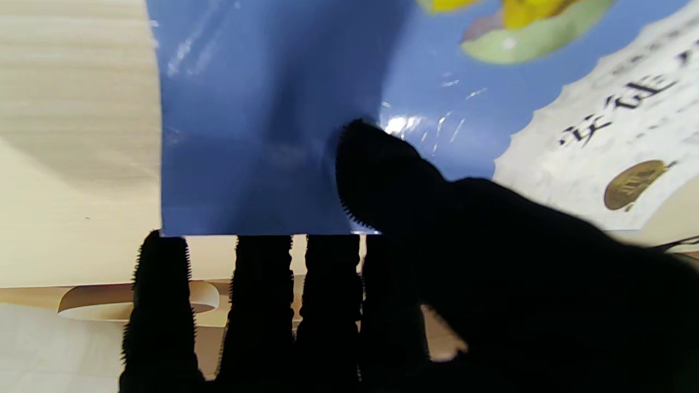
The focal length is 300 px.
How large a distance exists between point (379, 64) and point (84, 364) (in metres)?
0.562

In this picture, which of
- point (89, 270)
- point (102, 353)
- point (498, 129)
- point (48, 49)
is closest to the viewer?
point (48, 49)

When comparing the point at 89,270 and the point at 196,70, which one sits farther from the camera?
the point at 89,270

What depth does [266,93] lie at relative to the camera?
0.080 metres

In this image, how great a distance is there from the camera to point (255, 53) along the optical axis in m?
0.074

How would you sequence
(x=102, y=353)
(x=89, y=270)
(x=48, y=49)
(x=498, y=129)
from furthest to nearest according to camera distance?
(x=102, y=353)
(x=89, y=270)
(x=498, y=129)
(x=48, y=49)

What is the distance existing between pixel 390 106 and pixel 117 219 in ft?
0.589

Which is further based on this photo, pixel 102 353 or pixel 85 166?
pixel 102 353

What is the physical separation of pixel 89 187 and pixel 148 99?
0.282 feet

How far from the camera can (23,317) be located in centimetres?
39.9

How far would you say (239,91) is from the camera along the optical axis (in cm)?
7.9

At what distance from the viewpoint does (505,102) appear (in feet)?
0.305

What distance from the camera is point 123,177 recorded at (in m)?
0.135

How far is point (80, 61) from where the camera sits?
77mm

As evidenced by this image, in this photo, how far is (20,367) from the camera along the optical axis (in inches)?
15.26

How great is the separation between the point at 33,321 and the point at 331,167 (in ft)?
1.799

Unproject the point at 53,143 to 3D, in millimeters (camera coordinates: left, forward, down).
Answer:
(104, 108, -19)

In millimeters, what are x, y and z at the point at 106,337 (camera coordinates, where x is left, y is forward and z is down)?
(332, 424, 204)

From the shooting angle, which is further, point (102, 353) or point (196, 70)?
point (102, 353)

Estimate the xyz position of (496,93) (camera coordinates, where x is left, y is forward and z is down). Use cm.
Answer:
(-4.8, 9.0, -3.1)

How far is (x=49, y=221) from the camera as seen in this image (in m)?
0.177

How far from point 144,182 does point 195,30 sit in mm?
94

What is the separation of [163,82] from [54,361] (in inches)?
21.00
